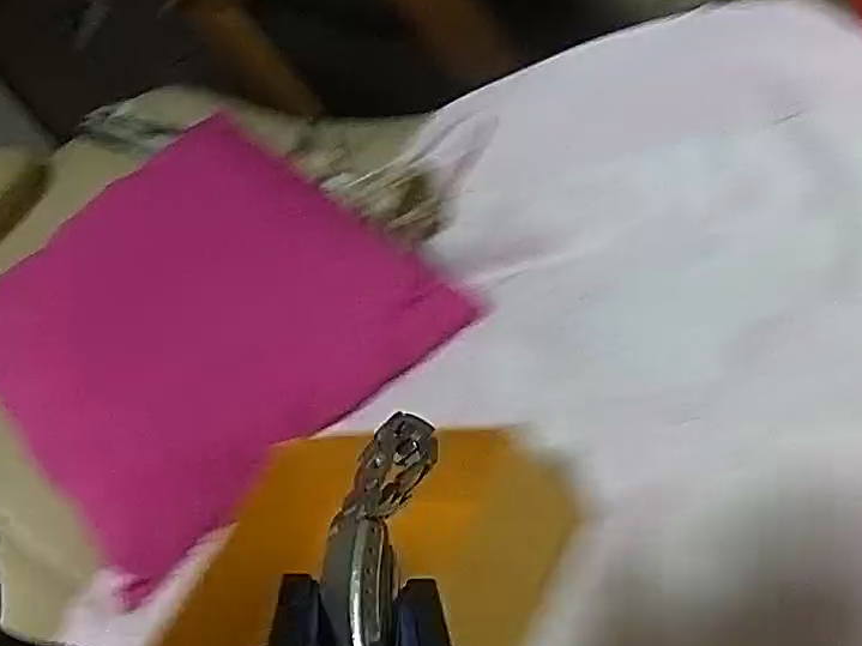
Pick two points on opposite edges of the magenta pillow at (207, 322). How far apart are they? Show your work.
Physical size ≈ 35.5 cm
Opposite edges: (39, 462), (343, 209)
Size in the image = sqrt((343 - 39)^2 + (462 - 209)^2) = 396 px
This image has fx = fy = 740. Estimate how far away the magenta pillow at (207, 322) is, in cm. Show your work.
Distance = focal length * physical size / size in the image = 740 * 35.5 / 396 = 66.3 cm
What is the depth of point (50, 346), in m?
0.631
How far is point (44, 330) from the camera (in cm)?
63.8
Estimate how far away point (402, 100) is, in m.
1.014
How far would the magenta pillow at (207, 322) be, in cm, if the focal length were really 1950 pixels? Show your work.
Distance = focal length * physical size / size in the image = 1950 * 35.5 / 396 = 174.8 cm
